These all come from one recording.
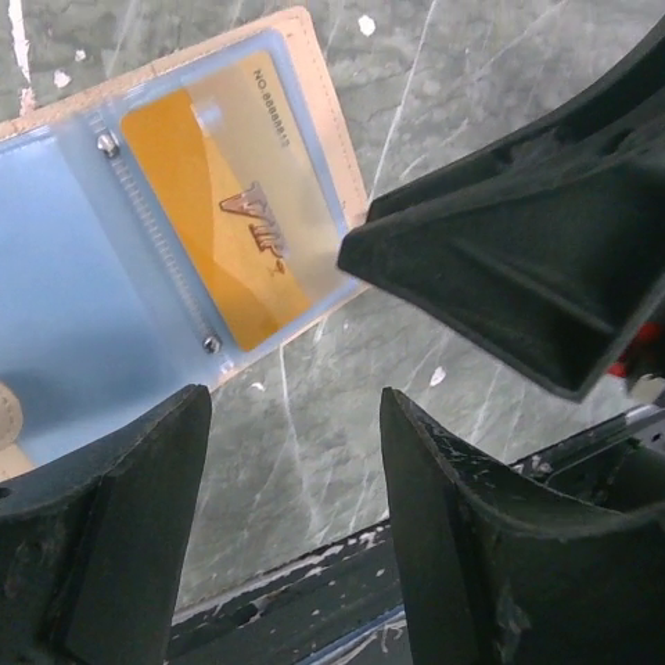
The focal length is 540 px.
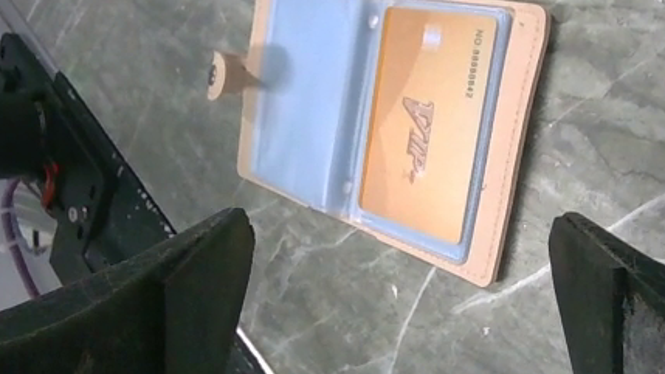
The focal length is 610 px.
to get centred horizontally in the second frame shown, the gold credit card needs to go left.
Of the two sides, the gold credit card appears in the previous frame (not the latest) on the left.
